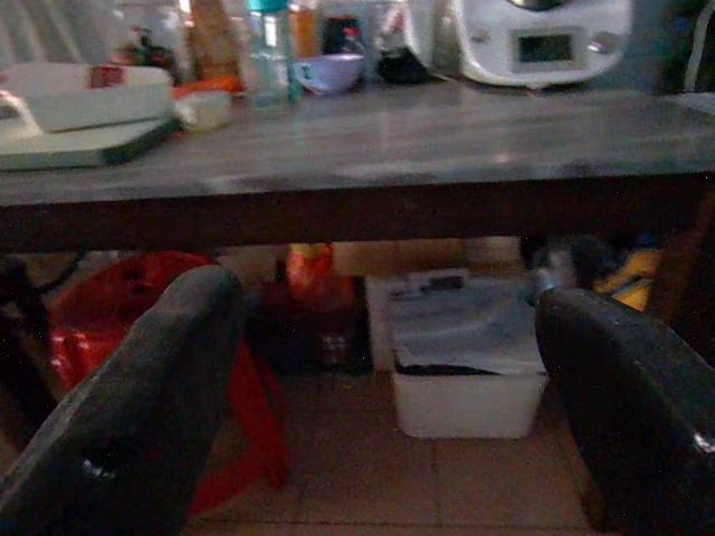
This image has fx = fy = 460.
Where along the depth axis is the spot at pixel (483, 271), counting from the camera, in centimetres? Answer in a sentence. From where the picture was taken, the spot at pixel (483, 271) is about 104.8 cm away.
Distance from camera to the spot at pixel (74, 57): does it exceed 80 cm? yes
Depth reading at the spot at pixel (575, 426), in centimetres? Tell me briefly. The depth at the spot at pixel (575, 426) is 8.6 cm.
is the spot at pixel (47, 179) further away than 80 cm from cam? no
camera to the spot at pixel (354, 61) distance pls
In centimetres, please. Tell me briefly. The depth of the spot at pixel (354, 61) is 87.5 cm.
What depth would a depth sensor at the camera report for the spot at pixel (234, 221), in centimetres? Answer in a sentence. From the lens, the spot at pixel (234, 221) is about 48.8 cm away.
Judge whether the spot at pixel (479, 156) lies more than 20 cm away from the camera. yes
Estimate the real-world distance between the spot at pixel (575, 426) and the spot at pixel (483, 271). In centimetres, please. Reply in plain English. Straight-line distance, the spot at pixel (575, 426) to the spot at pixel (483, 271): 99.3 cm.
